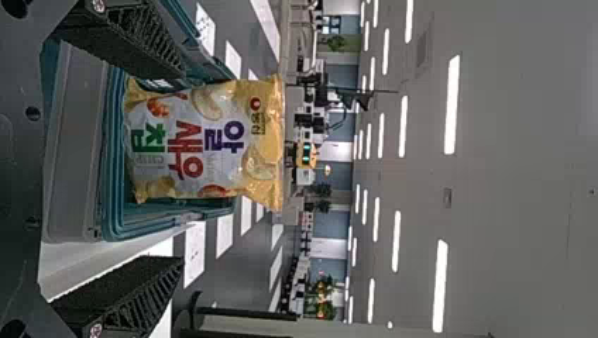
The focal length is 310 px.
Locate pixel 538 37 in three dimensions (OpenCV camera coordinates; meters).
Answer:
(1.941, -1.062, 2.461)

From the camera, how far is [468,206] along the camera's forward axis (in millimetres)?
3418

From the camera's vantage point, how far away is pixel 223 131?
0.405m

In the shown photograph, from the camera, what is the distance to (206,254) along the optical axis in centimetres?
286.1

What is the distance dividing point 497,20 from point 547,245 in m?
2.270

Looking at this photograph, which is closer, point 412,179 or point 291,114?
point 412,179

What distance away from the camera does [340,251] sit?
13047 millimetres

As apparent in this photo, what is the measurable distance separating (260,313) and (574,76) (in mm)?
2957

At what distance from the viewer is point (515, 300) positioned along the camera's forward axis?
2.515 m

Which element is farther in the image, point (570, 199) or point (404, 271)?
point (404, 271)

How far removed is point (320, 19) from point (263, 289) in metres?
10.661

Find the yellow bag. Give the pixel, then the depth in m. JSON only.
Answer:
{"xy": [205, 141], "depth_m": 0.402}

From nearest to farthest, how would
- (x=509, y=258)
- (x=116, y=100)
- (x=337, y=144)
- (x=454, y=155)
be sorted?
(x=116, y=100)
(x=509, y=258)
(x=454, y=155)
(x=337, y=144)

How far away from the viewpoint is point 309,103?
9.135 m

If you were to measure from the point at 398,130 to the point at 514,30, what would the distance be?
4049 millimetres

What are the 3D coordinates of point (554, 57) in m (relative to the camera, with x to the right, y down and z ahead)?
(1.904, -0.826, 2.256)

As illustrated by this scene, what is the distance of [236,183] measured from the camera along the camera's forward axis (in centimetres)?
41.1

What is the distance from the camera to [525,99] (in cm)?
255.9
